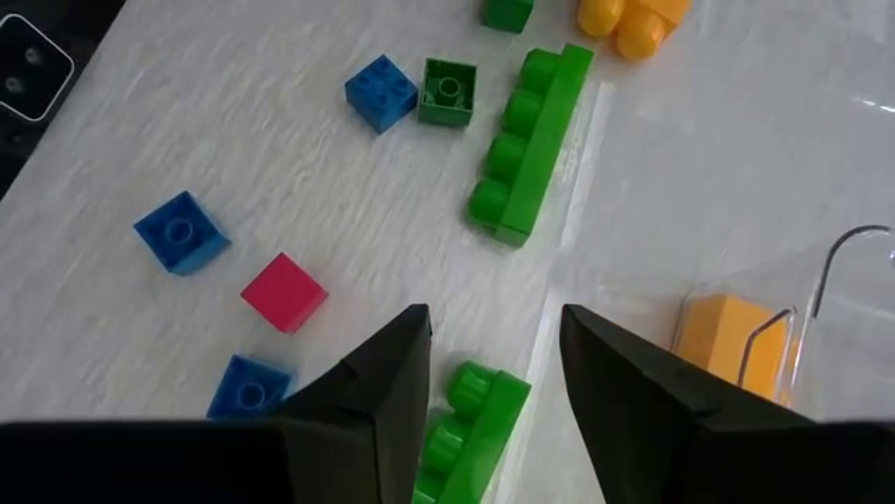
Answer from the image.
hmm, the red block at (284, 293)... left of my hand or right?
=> left
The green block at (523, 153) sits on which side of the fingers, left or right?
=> right
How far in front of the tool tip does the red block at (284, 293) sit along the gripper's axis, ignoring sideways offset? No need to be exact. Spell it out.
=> one hundred twelve millimetres
